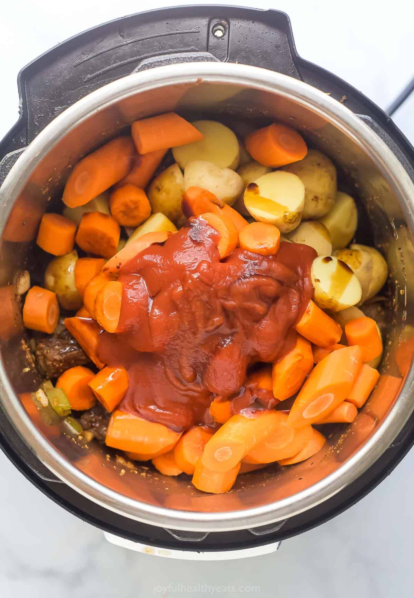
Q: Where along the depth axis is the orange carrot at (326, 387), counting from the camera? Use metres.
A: ~0.443 m
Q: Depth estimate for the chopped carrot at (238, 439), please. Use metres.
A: ~0.442 m
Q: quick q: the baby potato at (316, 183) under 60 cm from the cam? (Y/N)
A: Y
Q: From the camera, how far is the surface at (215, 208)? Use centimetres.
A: ~45.3 cm
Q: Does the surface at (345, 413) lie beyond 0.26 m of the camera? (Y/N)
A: Y
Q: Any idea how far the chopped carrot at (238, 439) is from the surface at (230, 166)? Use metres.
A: ~0.173 m
